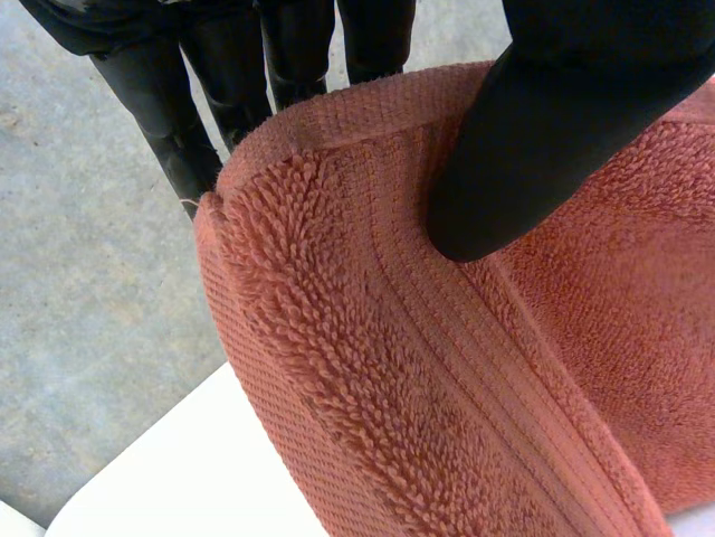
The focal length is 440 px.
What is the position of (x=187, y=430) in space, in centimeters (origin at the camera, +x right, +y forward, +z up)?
(-21.6, 55.0, -19.9)

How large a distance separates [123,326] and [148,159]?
0.749 ft

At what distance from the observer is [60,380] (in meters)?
0.571

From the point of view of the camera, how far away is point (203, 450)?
0.485m

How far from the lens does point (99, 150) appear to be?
0.556m

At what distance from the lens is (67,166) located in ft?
1.783

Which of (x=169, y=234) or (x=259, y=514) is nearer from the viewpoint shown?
(x=259, y=514)

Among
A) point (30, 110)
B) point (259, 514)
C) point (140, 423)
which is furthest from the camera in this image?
point (140, 423)

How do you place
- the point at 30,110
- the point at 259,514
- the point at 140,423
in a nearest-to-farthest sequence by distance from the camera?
1. the point at 259,514
2. the point at 30,110
3. the point at 140,423

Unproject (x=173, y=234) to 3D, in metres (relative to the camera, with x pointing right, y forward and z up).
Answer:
(-0.258, 0.610, 0.053)

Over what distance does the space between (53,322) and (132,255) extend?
12.7 centimetres

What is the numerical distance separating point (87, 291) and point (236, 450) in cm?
30.5

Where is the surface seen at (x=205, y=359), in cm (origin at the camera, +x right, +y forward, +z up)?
(-22.9, 65.1, -13.0)

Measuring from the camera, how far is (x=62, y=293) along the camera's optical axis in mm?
559

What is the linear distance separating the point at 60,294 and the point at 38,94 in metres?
0.245

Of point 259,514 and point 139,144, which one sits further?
point 139,144

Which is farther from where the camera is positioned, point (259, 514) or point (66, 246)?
point (66, 246)

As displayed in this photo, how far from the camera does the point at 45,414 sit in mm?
568

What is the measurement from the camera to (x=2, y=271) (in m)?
0.528

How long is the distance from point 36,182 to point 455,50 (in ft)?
2.230

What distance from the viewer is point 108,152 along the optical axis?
56.1 cm

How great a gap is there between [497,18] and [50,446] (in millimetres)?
996

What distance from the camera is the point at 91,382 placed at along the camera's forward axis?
23.11 inches
